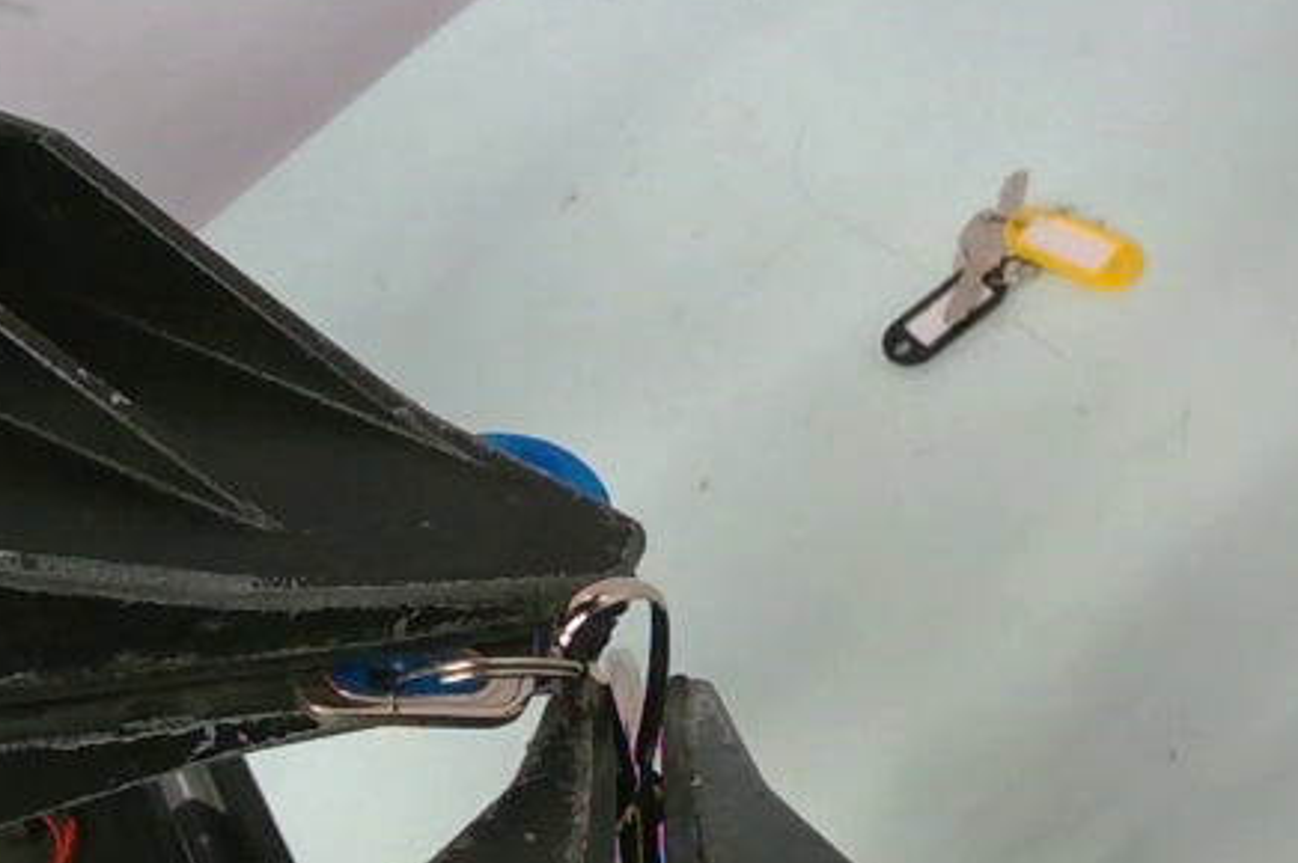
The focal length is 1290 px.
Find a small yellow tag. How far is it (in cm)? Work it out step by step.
Position in the image: (1049, 239)
Opposite edges: (1007, 222), (1141, 272)
Apparent size = √((1141 - 1007)² + (272 - 222)²) = 143 px
Actual size ≈ 4.9 cm
Distance from the camera = focal length × actual size / apparent size = 1290 × 4.9 / 143 = 44.2 cm
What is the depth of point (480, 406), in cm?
51.7
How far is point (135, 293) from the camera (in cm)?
13.3
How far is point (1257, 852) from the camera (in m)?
0.33
